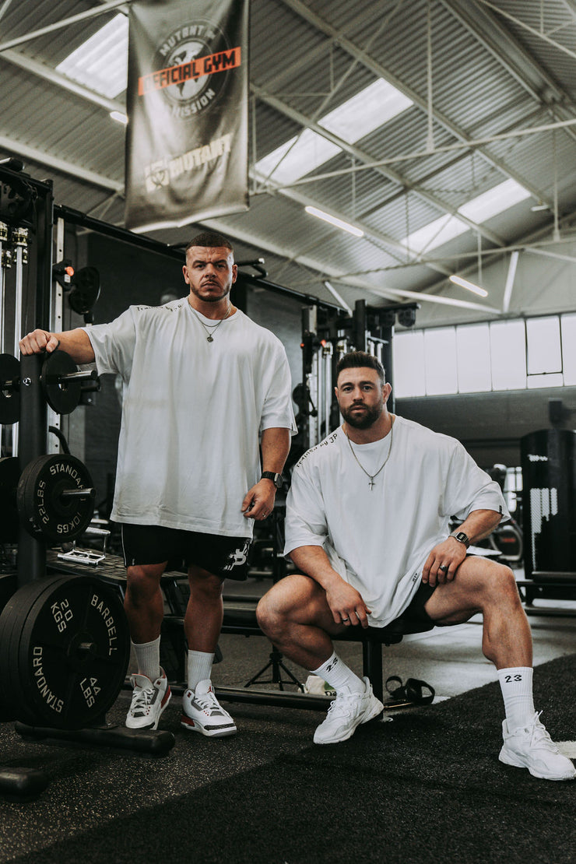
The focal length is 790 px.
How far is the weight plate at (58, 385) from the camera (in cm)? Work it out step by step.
Opposite edges: (55, 350), (65, 414)
Physical span ≈ 16.0 cm
Apparent span = √((65 − 55)² + (414 − 350)²) = 65 px
Distance from the camera = focal length × physical span ÷ apparent span = 790 × 16.0 ÷ 65 = 194.5 cm
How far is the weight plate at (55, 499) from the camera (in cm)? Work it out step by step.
Opposite edges: (53, 454), (53, 544)
Physical span ≈ 21.0 cm
Apparent span = 544 − 454 = 90 px
Distance from the camera = focal length × physical span ÷ apparent span = 790 × 21.0 ÷ 90 = 184.3 cm
